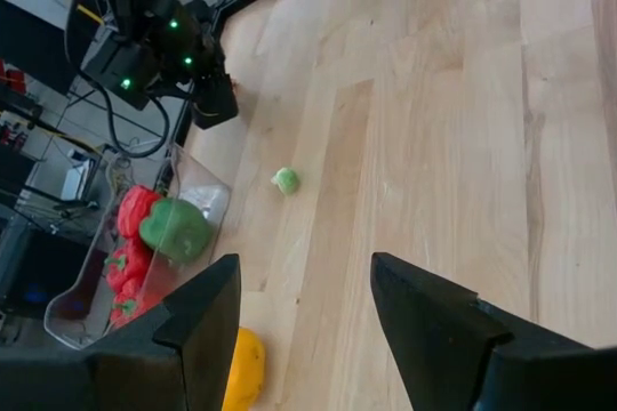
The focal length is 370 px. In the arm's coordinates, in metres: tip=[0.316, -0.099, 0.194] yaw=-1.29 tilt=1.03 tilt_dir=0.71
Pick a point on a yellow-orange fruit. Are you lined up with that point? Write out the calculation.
Yellow-orange fruit: pixel (242, 365)
Going straight down, the gripper lands at: (460, 363)
Offset right in the image: about -0.170 m
Offset up in the image: about 0.010 m
Image right, in the arm's axes = (cos(yaw), sin(yaw)) = (cos(-1.29), sin(-1.29)) = (0.277, -0.961)
Image up, in the arm's axes = (-sin(yaw), cos(yaw)) = (0.961, 0.277)
Move = offset right * image right + offset up * image up = -0.170 * (0.277, -0.961) + 0.010 * (0.961, 0.277) = (-0.037, 0.166) m
Goal = tip + move = (0.316, -0.099) + (-0.037, 0.166) = (0.279, 0.067) m
Distance to move = sqrt((-0.037)^2 + 0.166^2) = 0.170 m
Lined up (within 0.02 m)? 0.170 >= 0.02, so no
